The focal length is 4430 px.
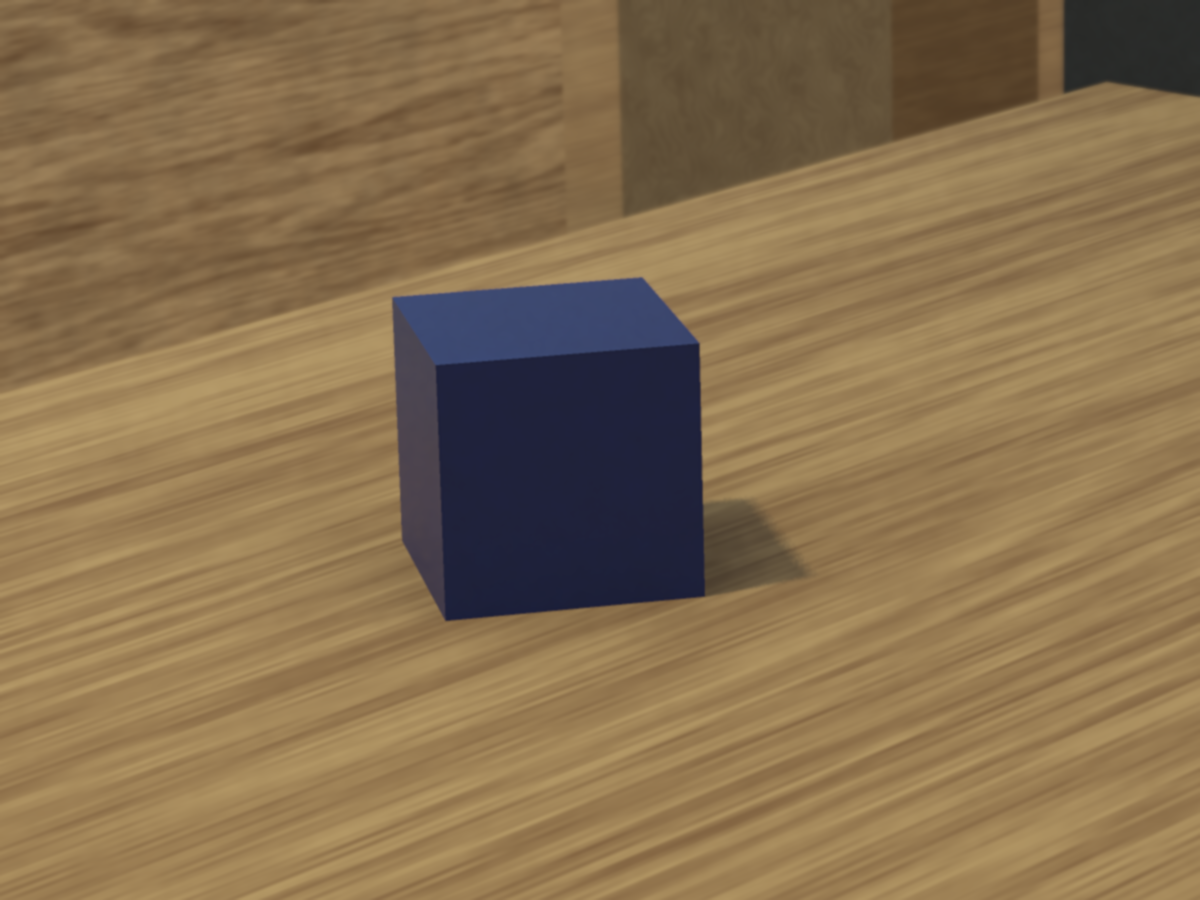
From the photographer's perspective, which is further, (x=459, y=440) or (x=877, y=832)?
(x=459, y=440)

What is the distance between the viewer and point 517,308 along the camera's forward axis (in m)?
0.650

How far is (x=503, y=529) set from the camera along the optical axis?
631mm

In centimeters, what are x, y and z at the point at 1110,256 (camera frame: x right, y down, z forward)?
(9.4, -3.6, 81.8)

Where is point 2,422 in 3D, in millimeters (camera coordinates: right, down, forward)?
(-99, -5, 734)

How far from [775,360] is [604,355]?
5.28 inches

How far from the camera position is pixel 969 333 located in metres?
0.771

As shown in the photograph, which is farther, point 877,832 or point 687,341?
point 687,341

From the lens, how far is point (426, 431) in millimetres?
636

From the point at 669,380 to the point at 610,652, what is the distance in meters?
0.041

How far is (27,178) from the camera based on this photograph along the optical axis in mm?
1725

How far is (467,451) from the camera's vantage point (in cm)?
62.7

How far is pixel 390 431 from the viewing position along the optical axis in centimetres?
72.4

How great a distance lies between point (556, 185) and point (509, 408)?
1.320 metres

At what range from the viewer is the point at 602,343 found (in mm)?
630

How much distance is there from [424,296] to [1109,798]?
14.8cm

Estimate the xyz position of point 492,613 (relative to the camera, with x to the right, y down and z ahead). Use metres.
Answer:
(-0.015, 0.023, 0.634)

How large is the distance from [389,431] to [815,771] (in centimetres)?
16.9

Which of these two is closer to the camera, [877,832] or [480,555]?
[877,832]

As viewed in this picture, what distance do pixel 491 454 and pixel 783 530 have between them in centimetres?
6.1

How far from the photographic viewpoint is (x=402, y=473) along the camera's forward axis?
66.2cm
